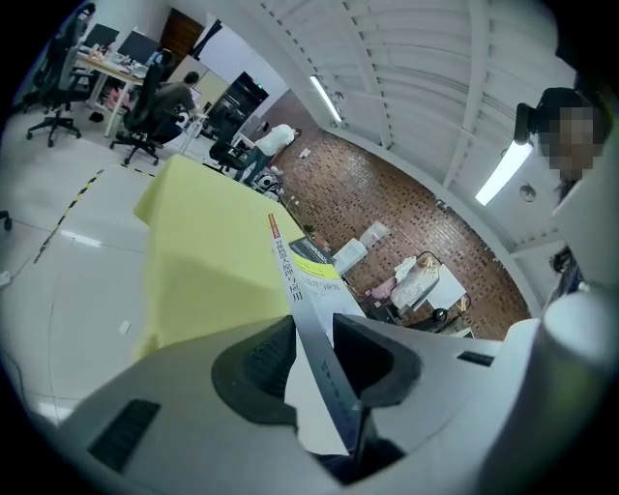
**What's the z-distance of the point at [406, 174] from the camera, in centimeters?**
246.4 centimeters

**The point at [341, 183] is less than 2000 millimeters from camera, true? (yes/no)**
No

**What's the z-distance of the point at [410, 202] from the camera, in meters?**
2.372 meters

